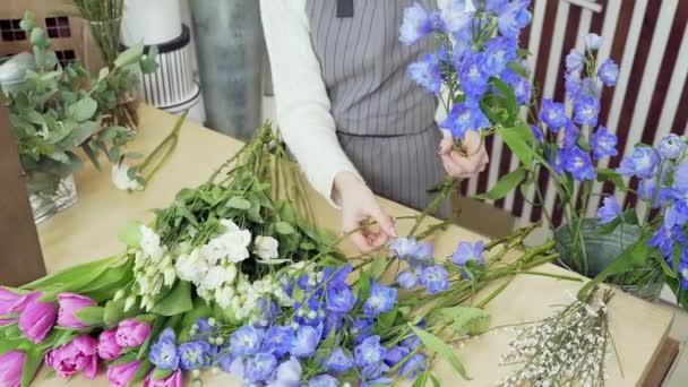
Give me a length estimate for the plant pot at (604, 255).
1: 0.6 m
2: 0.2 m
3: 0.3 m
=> 2: 0.2 m
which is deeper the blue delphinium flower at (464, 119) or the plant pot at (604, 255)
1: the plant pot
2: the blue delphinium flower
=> 1: the plant pot
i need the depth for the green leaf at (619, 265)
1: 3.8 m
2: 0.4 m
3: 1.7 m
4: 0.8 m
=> 3: 1.7 m
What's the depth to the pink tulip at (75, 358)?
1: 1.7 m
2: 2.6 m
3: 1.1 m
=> 1: 1.7 m
